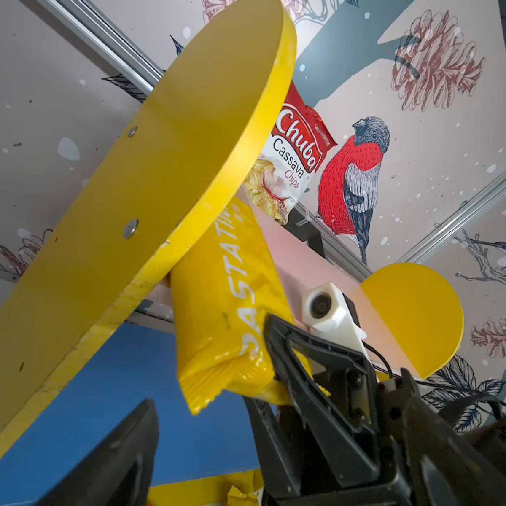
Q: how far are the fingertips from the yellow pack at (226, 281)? Approx. 6.4 centimeters.
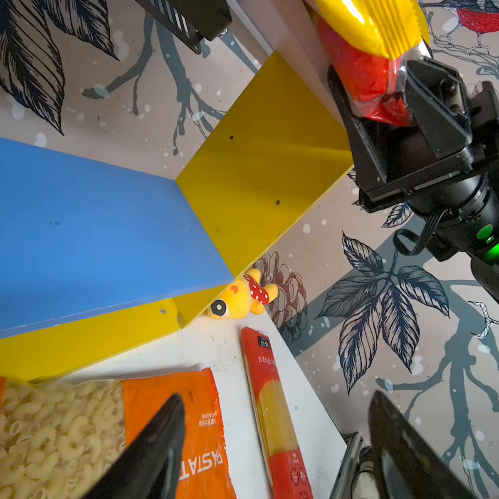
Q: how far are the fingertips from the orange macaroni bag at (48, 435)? Approx. 28.4 centimeters.
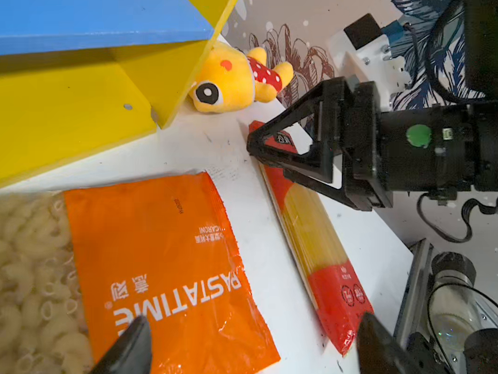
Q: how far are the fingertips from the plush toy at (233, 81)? Approx. 35.1 centimeters.
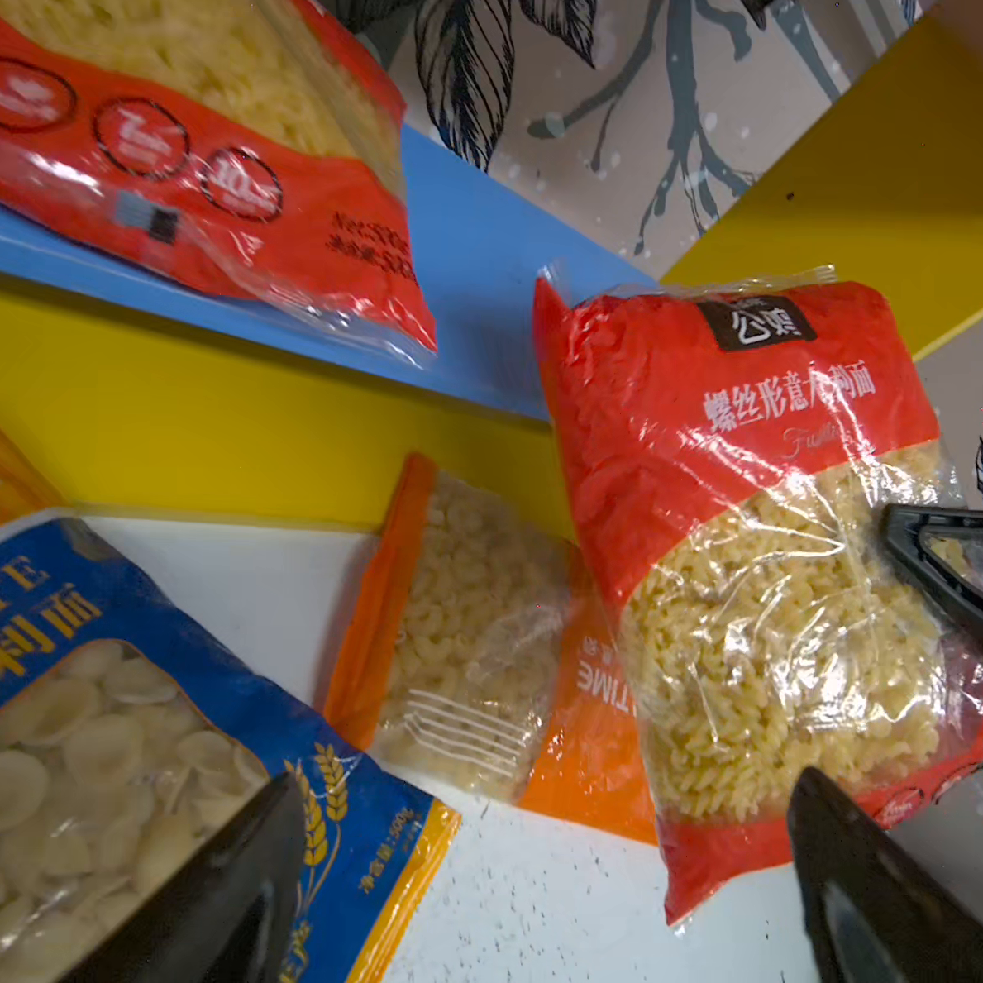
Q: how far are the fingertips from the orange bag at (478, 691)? Approx. 22.3 centimeters.
